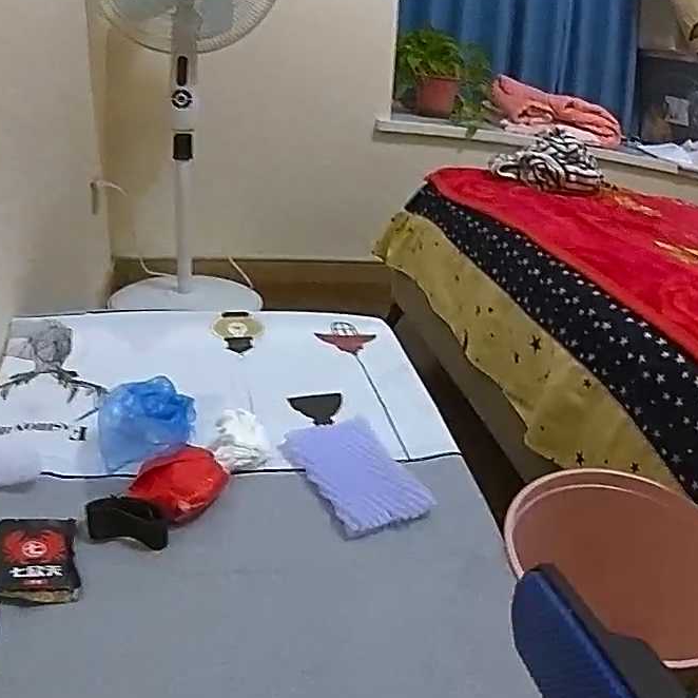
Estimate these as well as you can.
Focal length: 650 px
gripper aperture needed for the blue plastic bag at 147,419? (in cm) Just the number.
8.9
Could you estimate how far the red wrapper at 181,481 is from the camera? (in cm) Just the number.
50.8
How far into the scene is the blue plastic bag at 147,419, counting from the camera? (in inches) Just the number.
20.9
